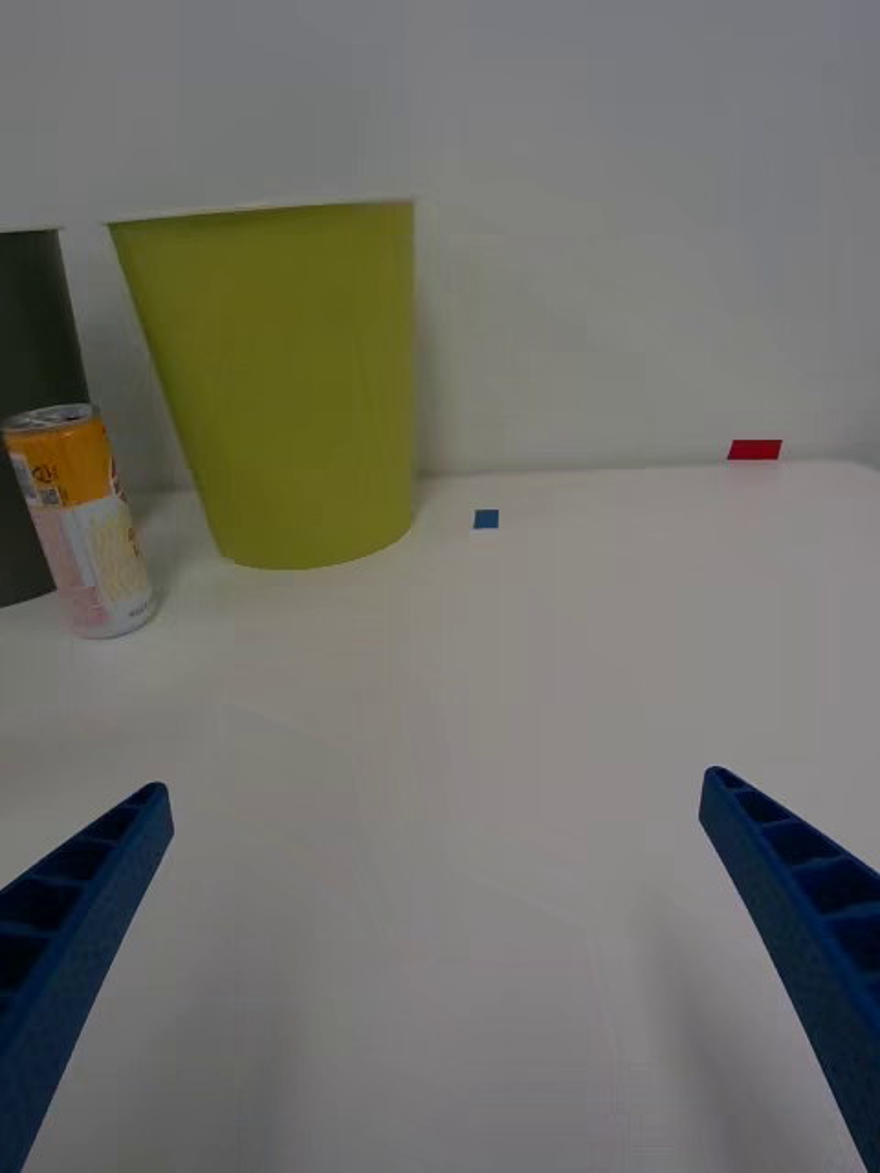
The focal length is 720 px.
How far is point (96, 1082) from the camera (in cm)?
21.2
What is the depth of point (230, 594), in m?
0.483
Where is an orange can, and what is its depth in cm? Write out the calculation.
Pixel: (65, 470)
Endpoints: (47, 409), (117, 635)
Size in the image = sqrt((117 - 47)^2 + (635 - 409)^2) = 237 px
Actual size ≈ 13.9 cm
Depth = focal length * actual size / size in the image = 720 * 13.9 / 237 = 42.2 cm
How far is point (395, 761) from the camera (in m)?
0.328
